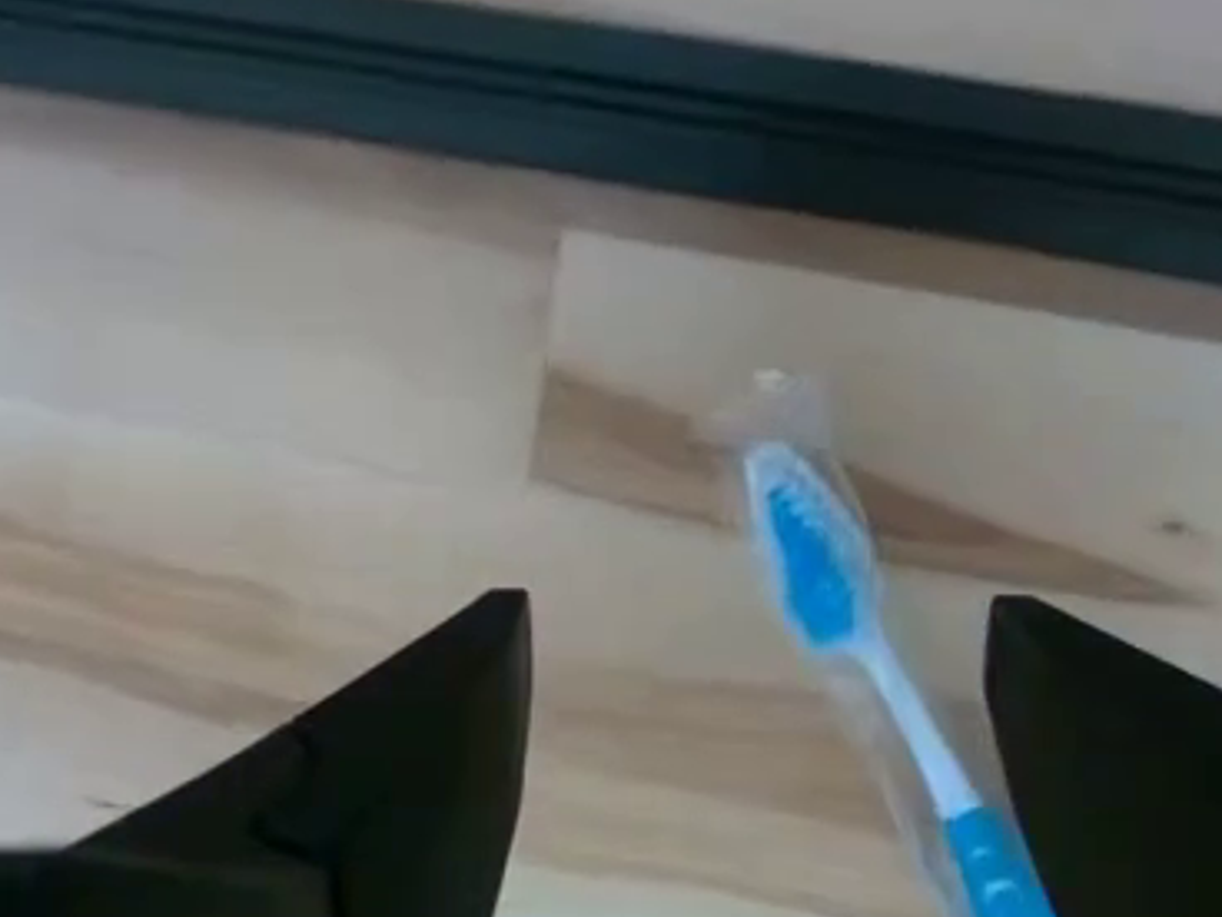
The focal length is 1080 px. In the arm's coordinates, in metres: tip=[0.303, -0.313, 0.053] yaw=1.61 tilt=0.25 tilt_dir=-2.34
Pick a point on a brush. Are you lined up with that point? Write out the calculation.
Brush: pixel (874, 666)
Spot straight below the gripper: (793, 508)
Gap right in the image ≈ 0.013 m
Gap up in the image ≈ -0.026 m
Image right, in the arm's axes = (cos(yaw), sin(yaw)) = (cos(1.61), sin(1.61)) = (-0.039, 0.999)
Image up, in the arm's axes = (-sin(yaw), cos(yaw)) = (-0.999, -0.039)
Move = gap right · image right + gap up · image up = 0.013 · (-0.039, 0.999) + (-0.026) · (-0.999, -0.039) = (0.025, 0.014) m
New position = tip + move = (0.303, -0.313) + (0.025, 0.014) = (0.328, -0.299) m
Distance to move = √(0.025² + 0.014²) = 0.029 m
Lined up (within 0.02 m)? 0.029 ≥ 0.02, so no
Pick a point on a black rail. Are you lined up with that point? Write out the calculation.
Black rail: pixel (592, 101)
Spot straight below the gripper: (793, 508)
Gap right in the image ≈ -0.029 m
Gap up in the image ≈ 0.059 m
Image right, in the arm's axes = (cos(yaw), sin(yaw)) = (cos(1.61), sin(1.61)) = (-0.039, 0.999)
Image up, in the arm's axes = (-sin(yaw), cos(yaw)) = (-0.999, -0.039)
Move = gap right · image right + gap up · image up = -0.029 · (-0.039, 0.999) + 0.059 · (-0.999, -0.039) = (-0.058, -0.031) m
New position = tip + move = (0.303, -0.313) + (-0.058, -0.031) = (0.245, -0.344) m
Distance to move = √((-0.058)² + (-0.031)²) = 0.066 m
Lined up (within 0.02 m)? 0.066 ≥ 0.02, so no
